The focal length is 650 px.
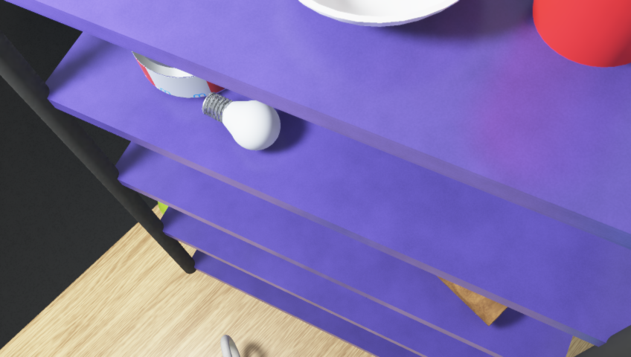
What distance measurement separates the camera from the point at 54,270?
1654 millimetres

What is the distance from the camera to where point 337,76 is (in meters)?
0.29

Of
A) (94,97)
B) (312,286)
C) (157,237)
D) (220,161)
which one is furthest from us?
(157,237)

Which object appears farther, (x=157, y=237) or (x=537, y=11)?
(x=157, y=237)

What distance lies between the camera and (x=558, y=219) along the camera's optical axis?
0.872ft

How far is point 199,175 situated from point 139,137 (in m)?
0.15

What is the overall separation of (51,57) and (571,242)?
1845 millimetres

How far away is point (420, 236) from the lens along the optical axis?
403mm

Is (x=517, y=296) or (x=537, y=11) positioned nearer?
(x=537, y=11)

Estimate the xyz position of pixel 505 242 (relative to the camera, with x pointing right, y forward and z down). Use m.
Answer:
(0.116, 0.397, 0.039)

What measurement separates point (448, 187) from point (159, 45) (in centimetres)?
20.5

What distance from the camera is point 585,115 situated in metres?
0.27

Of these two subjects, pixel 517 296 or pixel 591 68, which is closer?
pixel 591 68

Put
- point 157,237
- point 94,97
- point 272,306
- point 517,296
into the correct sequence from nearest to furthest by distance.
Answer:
point 517,296, point 94,97, point 157,237, point 272,306

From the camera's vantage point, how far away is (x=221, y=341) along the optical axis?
2.406 ft

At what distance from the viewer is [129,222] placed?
169.3 cm

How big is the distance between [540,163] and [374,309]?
0.43m

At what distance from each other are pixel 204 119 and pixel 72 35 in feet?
5.55

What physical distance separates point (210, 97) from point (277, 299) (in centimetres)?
45.0

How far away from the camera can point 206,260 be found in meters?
0.86

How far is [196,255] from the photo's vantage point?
86.0 cm

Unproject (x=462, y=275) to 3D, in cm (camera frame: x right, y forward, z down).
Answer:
(8.8, 39.1, 5.8)

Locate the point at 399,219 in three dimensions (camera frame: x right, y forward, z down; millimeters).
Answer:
(53, 408, 25)
